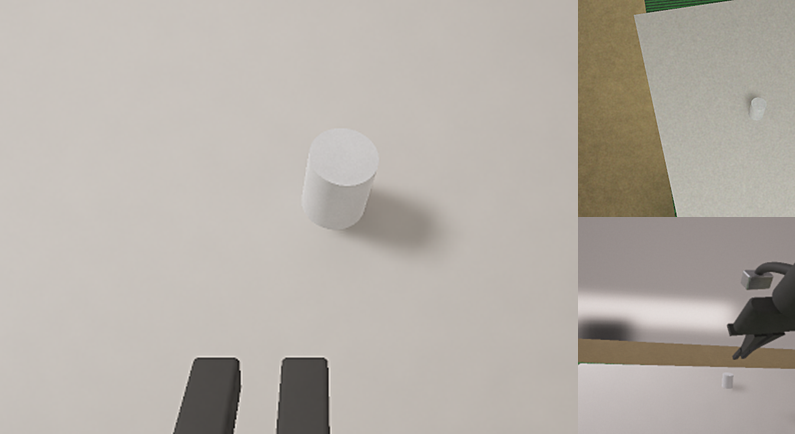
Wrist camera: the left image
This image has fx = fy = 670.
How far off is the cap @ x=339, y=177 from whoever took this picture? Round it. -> About 23 cm.
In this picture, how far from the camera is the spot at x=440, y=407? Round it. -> About 23 cm.
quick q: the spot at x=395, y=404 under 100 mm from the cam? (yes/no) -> No.
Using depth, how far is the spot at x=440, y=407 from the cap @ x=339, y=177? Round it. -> About 9 cm.
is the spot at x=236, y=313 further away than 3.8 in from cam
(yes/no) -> Yes.
